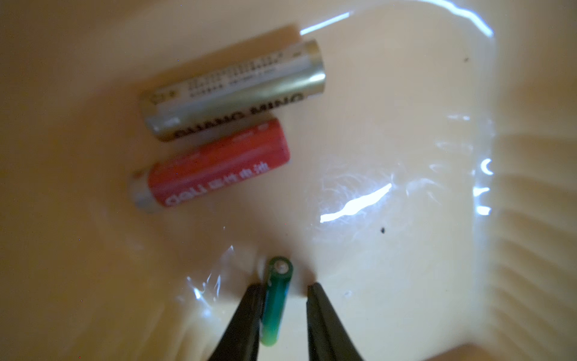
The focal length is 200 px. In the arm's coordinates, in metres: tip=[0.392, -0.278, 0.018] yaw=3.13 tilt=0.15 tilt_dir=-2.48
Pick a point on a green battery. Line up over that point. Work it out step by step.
Green battery: pixel (279, 265)
Spot straight below the gripper: (286, 291)
Error right in the image ≈ -0.003 m
Error up in the image ≈ 0.016 m
Image right, in the arm's axes = (cos(yaw), sin(yaw)) = (cos(3.13), sin(3.13)) = (-1.000, 0.012)
Image up, in the arm's axes = (-sin(yaw), cos(yaw)) = (-0.012, -1.000)
Move = error right × image right + error up × image up = -0.003 × (-1.000, 0.012) + 0.016 × (-0.012, -1.000) = (0.003, -0.016) m
Goal = tip + move = (0.392, -0.278) + (0.003, -0.016) = (0.395, -0.294) m
Length of the move = √(0.003² + (-0.016)²) = 0.016 m
Already lined up (within 0.02 m)? 0.016 < 0.02, so yes
